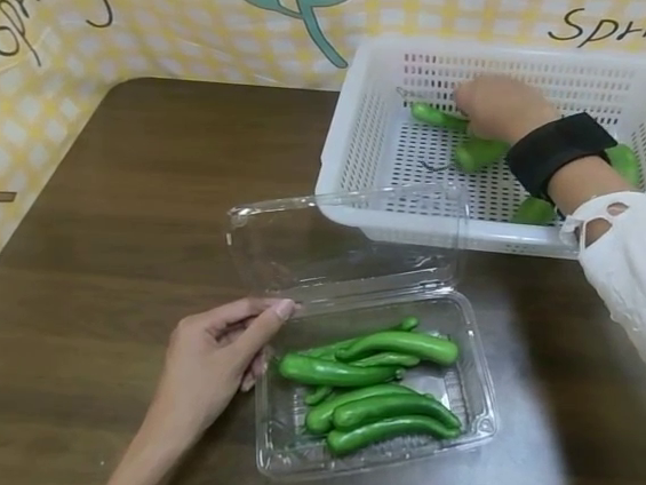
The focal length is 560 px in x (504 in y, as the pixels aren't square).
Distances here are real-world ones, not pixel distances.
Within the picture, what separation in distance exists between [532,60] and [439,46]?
10.4 centimetres

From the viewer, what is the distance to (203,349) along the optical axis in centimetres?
43.0

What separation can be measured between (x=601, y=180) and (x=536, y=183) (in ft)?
0.170

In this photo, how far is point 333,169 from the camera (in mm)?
484

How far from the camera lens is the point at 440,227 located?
427mm

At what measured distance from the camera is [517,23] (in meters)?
0.517

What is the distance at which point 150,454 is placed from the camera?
0.402 m

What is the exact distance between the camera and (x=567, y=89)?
57.4 cm

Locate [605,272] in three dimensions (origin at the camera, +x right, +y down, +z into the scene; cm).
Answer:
(17.5, 2.2, 32.6)

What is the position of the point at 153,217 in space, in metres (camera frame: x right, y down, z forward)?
(-0.173, -0.031, 0.625)

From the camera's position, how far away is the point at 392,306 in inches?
19.59

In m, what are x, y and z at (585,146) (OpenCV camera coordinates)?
(0.199, -0.080, 0.390)

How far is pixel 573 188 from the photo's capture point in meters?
0.381

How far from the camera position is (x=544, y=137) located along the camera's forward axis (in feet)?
1.309

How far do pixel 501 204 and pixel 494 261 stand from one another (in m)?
0.084
